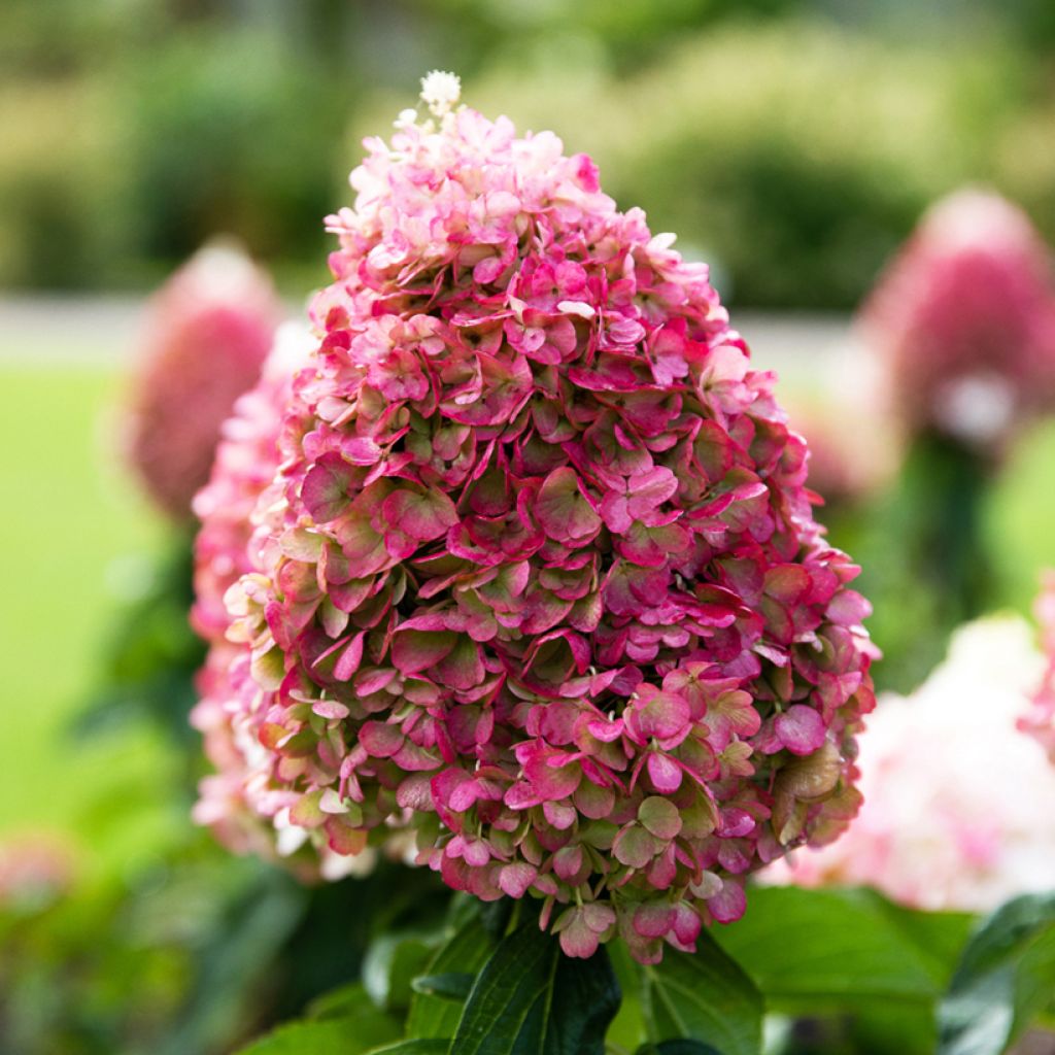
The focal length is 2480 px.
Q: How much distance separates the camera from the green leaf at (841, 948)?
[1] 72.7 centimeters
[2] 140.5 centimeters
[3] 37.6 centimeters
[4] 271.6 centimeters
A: [1] 72.7 centimeters
